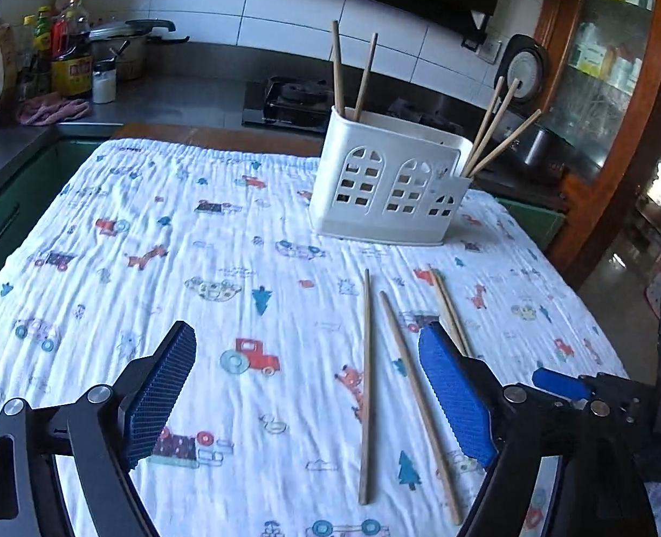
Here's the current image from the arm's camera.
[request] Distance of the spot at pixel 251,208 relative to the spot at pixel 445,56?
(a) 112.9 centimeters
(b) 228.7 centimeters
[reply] (a) 112.9 centimeters
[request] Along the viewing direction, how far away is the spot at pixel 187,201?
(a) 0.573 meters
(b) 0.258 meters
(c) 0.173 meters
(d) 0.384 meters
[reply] (d) 0.384 meters
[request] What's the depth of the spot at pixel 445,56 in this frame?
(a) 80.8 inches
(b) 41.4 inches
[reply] (b) 41.4 inches
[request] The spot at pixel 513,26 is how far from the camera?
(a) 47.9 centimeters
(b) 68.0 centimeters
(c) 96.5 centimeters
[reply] (c) 96.5 centimeters
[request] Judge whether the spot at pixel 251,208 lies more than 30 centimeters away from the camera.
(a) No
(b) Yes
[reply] (b) Yes
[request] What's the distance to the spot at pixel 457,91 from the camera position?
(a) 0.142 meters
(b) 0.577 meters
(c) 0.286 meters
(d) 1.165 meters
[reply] (d) 1.165 meters
